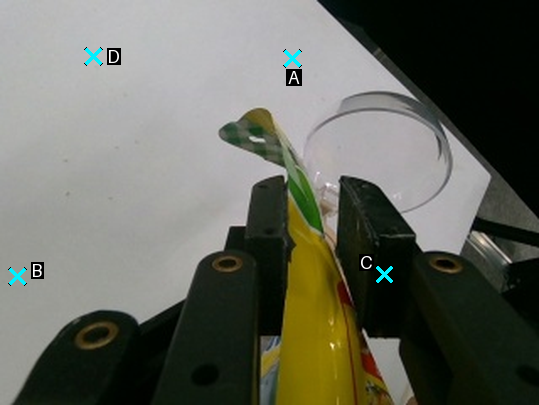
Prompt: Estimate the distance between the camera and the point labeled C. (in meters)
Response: about 0.081 meters

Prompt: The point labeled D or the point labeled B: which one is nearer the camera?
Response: the point labeled B

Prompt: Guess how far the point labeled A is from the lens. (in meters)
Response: about 0.404 meters

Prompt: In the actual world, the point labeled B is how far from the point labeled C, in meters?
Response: about 0.249 meters

